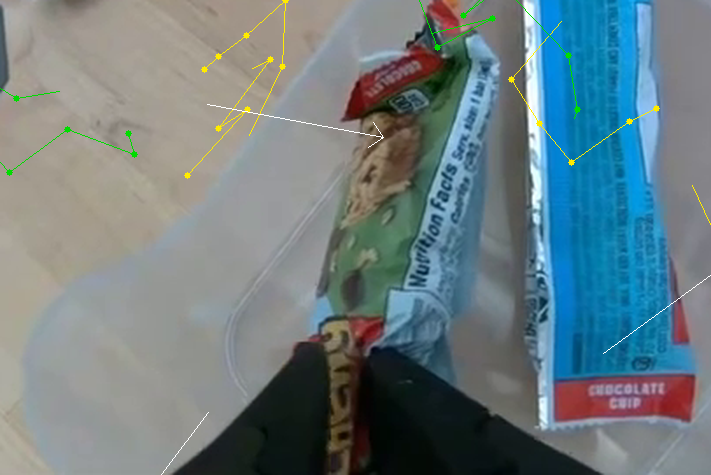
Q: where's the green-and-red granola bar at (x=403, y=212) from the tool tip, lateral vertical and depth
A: Right by 1.1 centimetres / up by 2.9 centimetres / forward by 0.7 centimetres
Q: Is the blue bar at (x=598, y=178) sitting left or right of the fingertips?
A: Right
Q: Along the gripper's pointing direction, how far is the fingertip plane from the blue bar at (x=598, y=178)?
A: 4.0 centimetres
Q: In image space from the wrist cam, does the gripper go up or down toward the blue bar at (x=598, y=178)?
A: Up
